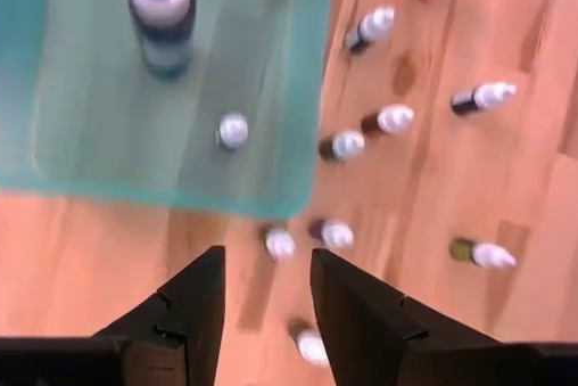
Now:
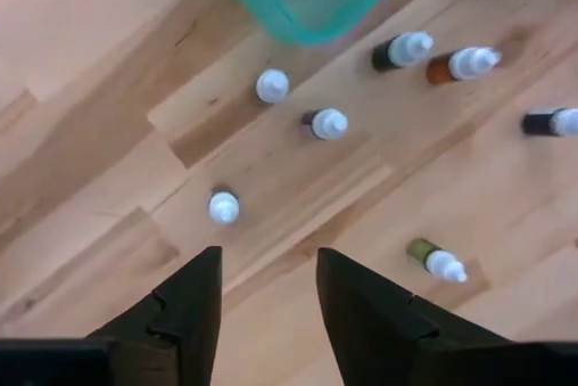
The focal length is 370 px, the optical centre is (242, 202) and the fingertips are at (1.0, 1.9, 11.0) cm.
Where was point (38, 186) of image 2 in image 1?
out of view
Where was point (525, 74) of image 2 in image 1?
[429, 81]
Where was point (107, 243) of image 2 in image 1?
out of view
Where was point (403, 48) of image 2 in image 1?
[344, 148]
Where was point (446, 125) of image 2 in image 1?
[407, 155]
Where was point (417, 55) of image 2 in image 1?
[356, 148]
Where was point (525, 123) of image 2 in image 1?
[456, 110]
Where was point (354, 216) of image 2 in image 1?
[397, 265]
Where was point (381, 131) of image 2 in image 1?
[367, 195]
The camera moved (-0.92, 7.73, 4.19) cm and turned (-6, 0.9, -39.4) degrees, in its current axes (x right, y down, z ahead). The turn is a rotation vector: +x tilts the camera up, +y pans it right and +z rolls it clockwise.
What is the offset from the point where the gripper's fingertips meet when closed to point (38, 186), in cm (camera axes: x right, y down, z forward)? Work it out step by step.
Same point in image 1: out of view, so can't triangulate
Depth ~ 23.6 cm
Right of the camera = (x - centre x) * depth / focal length = (38 - 242) * 23.6 / 370 = -13.0 cm
Down from the camera = (y - centre y) * depth / focal length = (186 - 202) * 23.6 / 370 = -1.0 cm
From the fingertips = (right, down, depth) - fingertips = (-13.0, -1.0, 23.6) - (1.0, 1.9, 11.0) = (-14.0, -2.9, 12.6) cm
Between the fingers? no
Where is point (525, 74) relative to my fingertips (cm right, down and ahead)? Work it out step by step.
Same point in image 1: (429, 81)
Lens distortion: small
Corrected for the turn = (429, 81) rotated by (6, -0.9, 39.4) degrees = (473, 190)
Disparity in y = 190 - 74 = 116 px
Pixels from centre = 190 - 202 = -12 px
Depth = (focal length * move down - pixels from centre * move ahead) / disparity = (370 * 7.73 - (-12) * 4.19) / 116 = (2860.1 - (-50.28)) / 116 = 2910.38 / 116 = 25.1 cm
Right of the camera ~ 19.5 cm
Down from the camera ~ -8.8 cm
From the fingertips = (right, down, depth) - fingertips = (19.5, -8.8, 25.1) - (1.0, 1.9, 11.0) = (18.5, -10.7, 14.1) cm
Between the fingers? no
